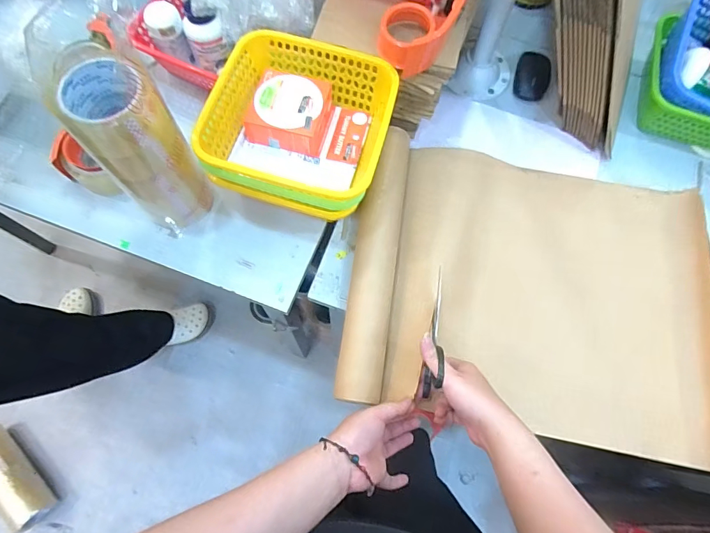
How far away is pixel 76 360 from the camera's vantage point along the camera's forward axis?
1.028 meters

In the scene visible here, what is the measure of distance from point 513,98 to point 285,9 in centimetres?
41.3

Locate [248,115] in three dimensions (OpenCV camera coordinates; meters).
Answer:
(-0.143, -0.203, 0.560)

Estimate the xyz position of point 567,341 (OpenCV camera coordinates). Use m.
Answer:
(0.315, 0.111, 0.616)

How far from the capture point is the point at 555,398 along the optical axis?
58.8 cm

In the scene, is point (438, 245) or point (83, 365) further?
point (83, 365)

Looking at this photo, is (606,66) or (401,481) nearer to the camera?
(401,481)

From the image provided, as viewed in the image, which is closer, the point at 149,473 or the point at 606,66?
the point at 606,66

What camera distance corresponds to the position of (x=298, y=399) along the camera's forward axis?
1.289 metres

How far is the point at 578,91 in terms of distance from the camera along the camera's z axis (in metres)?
0.626

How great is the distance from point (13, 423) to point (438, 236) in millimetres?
1356

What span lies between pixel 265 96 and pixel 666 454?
0.722 metres

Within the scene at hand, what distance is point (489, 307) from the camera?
618 millimetres

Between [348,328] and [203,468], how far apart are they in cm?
97.7

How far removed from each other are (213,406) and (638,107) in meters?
1.304

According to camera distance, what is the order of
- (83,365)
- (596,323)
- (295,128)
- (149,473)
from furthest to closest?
(149,473), (83,365), (596,323), (295,128)

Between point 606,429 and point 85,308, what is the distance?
140.3 cm

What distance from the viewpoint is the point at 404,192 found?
643mm

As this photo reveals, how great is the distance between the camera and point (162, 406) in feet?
4.168

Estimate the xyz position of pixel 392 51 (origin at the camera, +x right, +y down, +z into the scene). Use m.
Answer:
(0.050, -0.284, 0.551)

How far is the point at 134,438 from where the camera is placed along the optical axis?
1242 mm

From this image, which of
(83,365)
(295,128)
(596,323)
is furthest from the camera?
(83,365)

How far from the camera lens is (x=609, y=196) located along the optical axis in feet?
2.276
